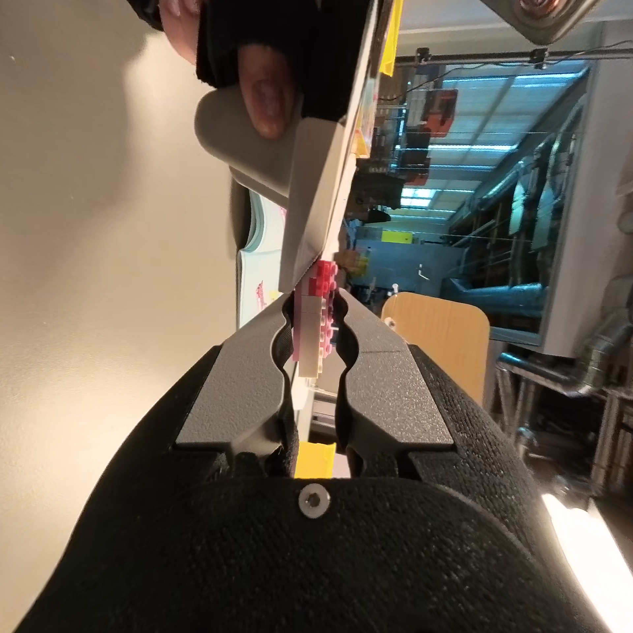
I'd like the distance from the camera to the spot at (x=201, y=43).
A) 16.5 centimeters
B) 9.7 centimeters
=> B)
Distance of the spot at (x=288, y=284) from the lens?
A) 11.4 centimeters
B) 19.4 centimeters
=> A)
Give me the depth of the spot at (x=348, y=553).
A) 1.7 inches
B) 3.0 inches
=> A)
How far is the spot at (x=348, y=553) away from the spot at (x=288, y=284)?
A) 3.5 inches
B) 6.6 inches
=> A)
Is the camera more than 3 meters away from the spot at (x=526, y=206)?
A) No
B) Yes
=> B)
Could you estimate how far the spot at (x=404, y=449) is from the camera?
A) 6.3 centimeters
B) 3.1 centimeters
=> A)
